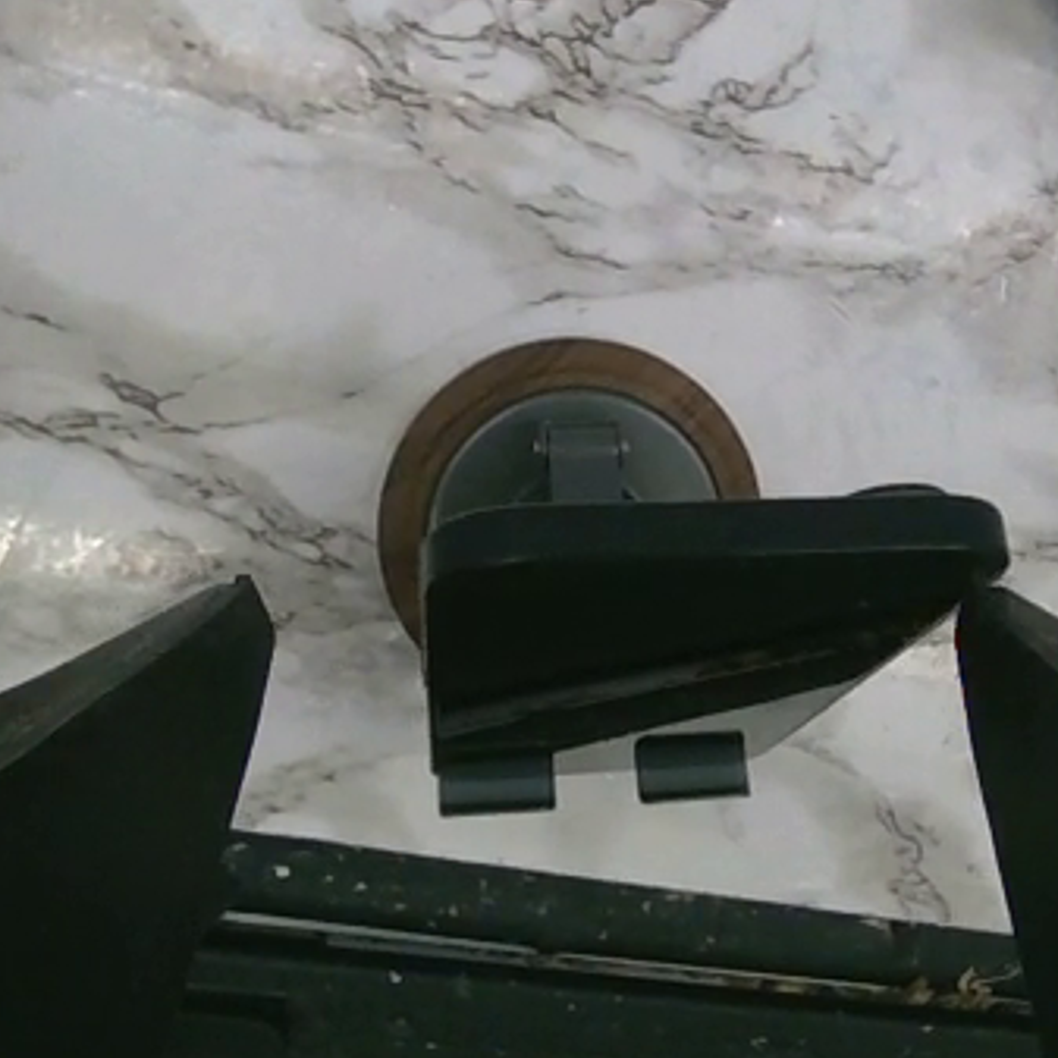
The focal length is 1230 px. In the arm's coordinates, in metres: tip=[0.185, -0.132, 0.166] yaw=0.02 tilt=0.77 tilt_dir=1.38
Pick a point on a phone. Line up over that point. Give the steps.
Phone: at (748, 579)
Going straight down, the gripper lands at: (608, 618)
Gap right in the image: about 0.014 m
Gap up in the image: about 0.007 m
Image right, in the arm's axes = (cos(yaw), sin(yaw)) = (cos(0.02), sin(0.02)) = (1.000, 0.020)
Image up, in the arm's axes = (-sin(yaw), cos(yaw)) = (-0.020, 1.000)
Move = gap right * image right + gap up * image up = 0.014 * (1.000, 0.020) + 0.007 * (-0.020, 1.000) = (0.014, 0.007) m
Goal = tip + move = (0.185, -0.132) + (0.014, 0.007) = (0.199, -0.125) m
Length of the move = sqrt(0.014^2 + 0.007^2) = 0.016 m
Lined up to begin with (within 0.02 m)? 0.016 < 0.02, so yes
